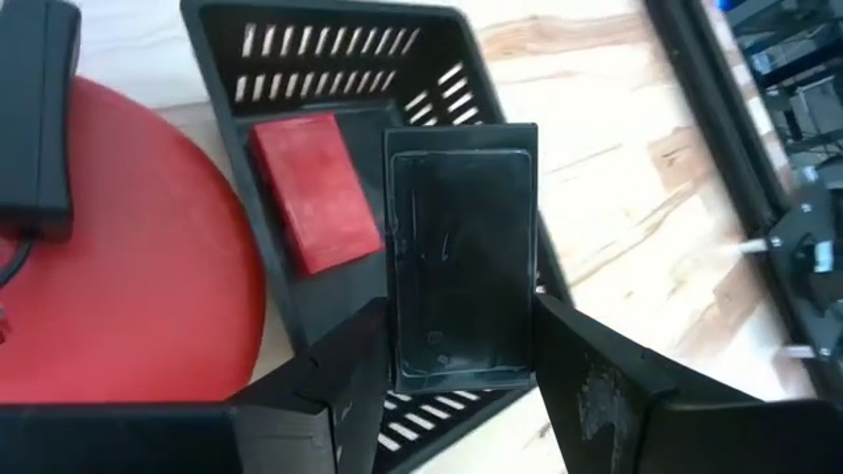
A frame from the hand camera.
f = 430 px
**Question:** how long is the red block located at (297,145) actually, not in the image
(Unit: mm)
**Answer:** Approx. 60 millimeters

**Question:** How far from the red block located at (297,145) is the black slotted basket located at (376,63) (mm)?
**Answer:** Approx. 54 millimeters

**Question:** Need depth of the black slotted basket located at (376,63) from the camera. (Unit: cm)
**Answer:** Approx. 18.7 centimeters

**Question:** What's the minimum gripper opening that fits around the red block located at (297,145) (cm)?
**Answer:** Approx. 3.4 centimeters

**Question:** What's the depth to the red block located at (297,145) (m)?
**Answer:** Approx. 0.166 meters

